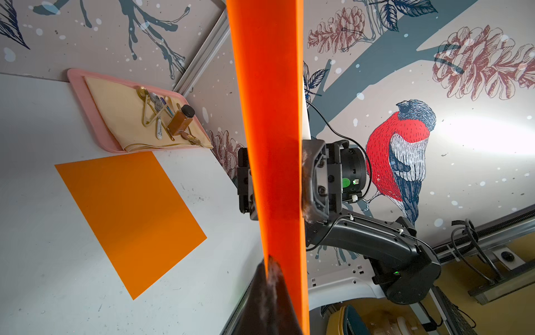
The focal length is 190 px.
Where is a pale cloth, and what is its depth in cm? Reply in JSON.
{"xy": [118, 101], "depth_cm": 56.0}
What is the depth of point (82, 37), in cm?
48.2
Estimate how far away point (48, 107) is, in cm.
42.3
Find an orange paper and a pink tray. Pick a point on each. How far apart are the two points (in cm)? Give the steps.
Orange paper: at (143, 225), depth ~ 43.3 cm
Pink tray: at (106, 141), depth ~ 47.4 cm
Gap across the image ~ 22.1 cm
Depth gap = 47.4 - 43.3 = 4.1 cm
Distance = sqrt(gap across the image**2 + depth gap**2) = sqrt(22.1**2 + 4.1**2) = 22.5 cm
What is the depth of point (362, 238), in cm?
27.4
